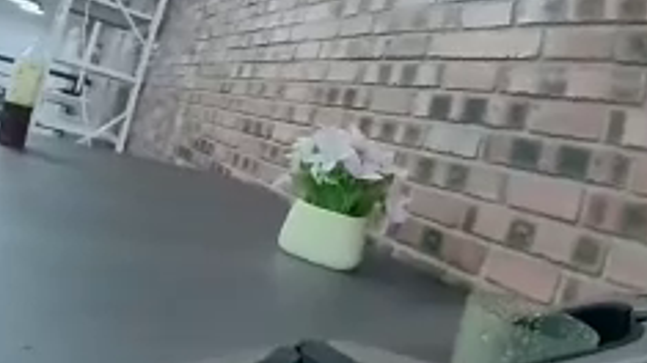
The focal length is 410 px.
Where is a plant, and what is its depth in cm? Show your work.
Pixel: (342, 171)
Endpoints: (293, 165), (394, 178)
Size in pixels = √((394 − 293)² + (178 − 165)²) = 102 px
Actual size ≈ 14.6 cm
Depth = focal length × actual size ÷ size in pixels = 410 × 14.6 ÷ 102 = 58.7 cm
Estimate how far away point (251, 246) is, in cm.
57.6
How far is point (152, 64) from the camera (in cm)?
264.9
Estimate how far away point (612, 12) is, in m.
0.538
